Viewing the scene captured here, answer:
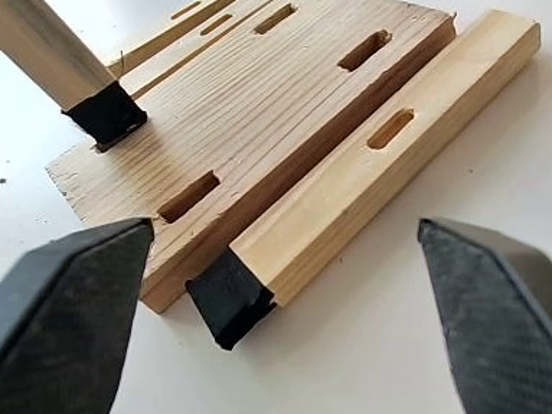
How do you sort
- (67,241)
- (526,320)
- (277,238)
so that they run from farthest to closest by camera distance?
(277,238), (67,241), (526,320)

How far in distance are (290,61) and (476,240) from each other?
0.677 ft

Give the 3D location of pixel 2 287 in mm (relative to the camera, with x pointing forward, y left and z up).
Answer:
(70, 41, -12)

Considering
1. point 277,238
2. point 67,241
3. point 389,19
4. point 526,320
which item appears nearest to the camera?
point 526,320

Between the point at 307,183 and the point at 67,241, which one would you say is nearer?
the point at 67,241

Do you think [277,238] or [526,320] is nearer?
[526,320]

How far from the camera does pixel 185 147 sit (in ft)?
0.786

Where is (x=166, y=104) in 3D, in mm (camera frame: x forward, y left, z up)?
(274, 67, 63)

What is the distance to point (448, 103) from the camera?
0.200m

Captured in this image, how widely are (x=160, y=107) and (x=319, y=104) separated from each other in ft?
0.345

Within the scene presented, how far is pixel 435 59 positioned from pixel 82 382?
0.692 feet

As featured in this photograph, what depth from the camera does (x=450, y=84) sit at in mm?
206

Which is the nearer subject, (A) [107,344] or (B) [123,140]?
(A) [107,344]

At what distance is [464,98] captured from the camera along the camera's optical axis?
0.202m

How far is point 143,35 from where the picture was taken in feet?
1.119

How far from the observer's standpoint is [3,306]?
66mm

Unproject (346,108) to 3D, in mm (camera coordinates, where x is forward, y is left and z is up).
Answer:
(216, -35, 49)

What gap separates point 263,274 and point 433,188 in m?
0.088

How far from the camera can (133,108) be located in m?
0.265

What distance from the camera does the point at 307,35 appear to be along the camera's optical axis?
269 mm

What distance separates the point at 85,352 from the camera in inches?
2.98

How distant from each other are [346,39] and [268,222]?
0.427 feet

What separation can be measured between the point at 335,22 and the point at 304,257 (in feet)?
0.542
